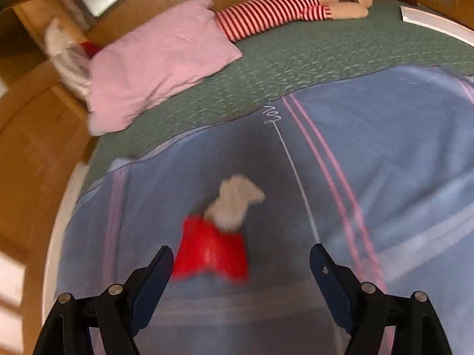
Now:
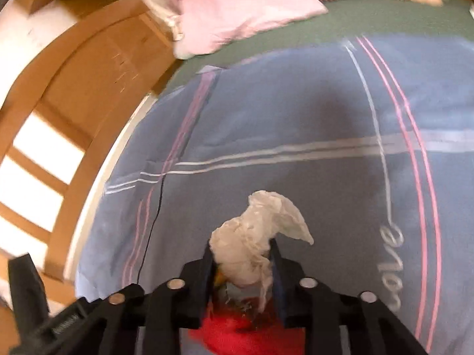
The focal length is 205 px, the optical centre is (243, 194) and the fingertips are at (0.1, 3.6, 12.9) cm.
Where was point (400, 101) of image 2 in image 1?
[349, 212]
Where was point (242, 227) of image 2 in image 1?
out of view
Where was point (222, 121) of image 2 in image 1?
[144, 249]
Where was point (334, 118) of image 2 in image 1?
[270, 254]
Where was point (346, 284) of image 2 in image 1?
out of view
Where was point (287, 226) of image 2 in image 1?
out of view
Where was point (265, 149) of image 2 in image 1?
[200, 304]
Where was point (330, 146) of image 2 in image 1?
[273, 298]
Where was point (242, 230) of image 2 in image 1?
out of view
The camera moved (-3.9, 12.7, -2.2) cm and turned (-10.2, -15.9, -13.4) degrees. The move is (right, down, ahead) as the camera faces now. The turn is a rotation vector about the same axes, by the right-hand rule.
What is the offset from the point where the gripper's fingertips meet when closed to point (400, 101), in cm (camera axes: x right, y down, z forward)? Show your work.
In image 1: (349, 212)
Lens distortion: too large to triangulate
Estimated depth ~ 16.9 cm
Right of the camera ~ 18.4 cm
Down from the camera ~ -10.9 cm
From the fingertips = (right, down, depth) - fingertips = (18.4, -10.9, 16.9) - (0.1, 3.6, 12.9) = (18.3, -14.5, 4.0) cm
If I closed now, would that point be between the fingertips? no
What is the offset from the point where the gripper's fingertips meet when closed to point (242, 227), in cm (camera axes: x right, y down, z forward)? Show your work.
In image 1: out of view, so can't triangulate
Estimated depth ~ 11.1 cm
Right of the camera = (x - centre x) * depth / focal length = (242 - 243) * 11.1 / 205 = -0.1 cm
Down from the camera = (y - centre y) * depth / focal length = (227 - 194) * 11.1 / 205 = 1.8 cm
From the fingertips = (right, down, depth) - fingertips = (-0.1, 1.8, 11.1) - (0.1, 3.6, 12.9) = (-0.2, -1.8, -1.8) cm
If I closed now, would that point be between the fingertips? no
